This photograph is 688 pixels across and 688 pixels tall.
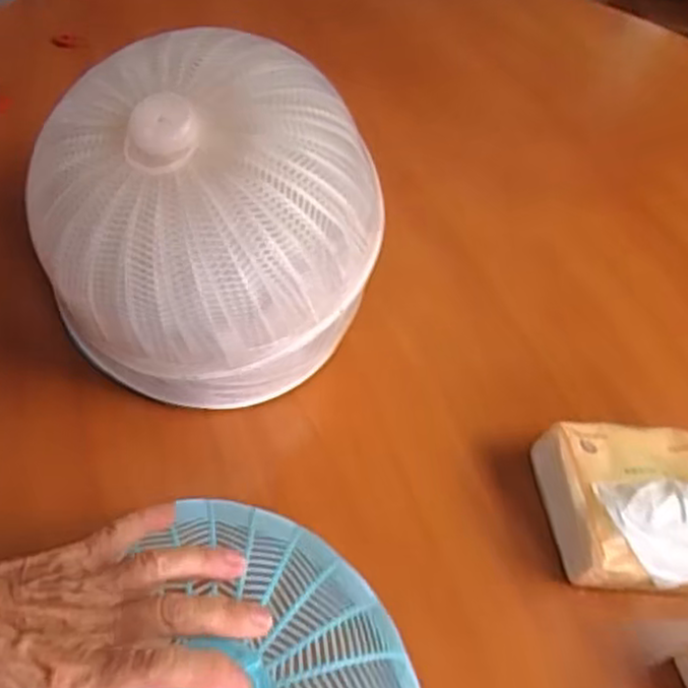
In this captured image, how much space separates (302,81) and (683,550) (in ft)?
1.22

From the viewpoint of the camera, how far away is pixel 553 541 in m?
0.57

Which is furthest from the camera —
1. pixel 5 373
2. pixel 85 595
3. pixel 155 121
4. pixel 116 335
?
pixel 5 373

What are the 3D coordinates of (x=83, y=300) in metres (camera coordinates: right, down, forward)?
(-0.166, -0.027, 0.453)

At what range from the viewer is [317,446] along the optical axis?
56.1cm

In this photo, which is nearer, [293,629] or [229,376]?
[293,629]

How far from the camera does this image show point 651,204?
80.7 cm

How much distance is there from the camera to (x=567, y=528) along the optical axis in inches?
21.45

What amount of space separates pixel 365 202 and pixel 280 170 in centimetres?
7.4

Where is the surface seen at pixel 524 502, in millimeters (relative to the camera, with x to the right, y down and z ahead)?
(122, 106, 587)

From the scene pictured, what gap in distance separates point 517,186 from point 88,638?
24.38 inches

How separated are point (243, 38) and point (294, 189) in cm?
12.7

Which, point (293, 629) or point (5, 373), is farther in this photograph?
point (5, 373)

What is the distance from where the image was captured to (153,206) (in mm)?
418

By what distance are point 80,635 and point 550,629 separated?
12.34 inches

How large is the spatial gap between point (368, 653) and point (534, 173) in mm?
560

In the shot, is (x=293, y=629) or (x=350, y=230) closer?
(x=293, y=629)

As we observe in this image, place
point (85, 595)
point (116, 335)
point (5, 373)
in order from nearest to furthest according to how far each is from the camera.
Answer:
point (85, 595), point (116, 335), point (5, 373)

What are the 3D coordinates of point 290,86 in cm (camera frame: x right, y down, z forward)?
(-3.4, -16.2, 44.7)

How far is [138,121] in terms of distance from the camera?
0.42 meters

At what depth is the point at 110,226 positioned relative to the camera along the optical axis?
1.409 feet

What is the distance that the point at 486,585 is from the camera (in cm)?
54.1

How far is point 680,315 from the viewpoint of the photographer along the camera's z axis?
0.77 m
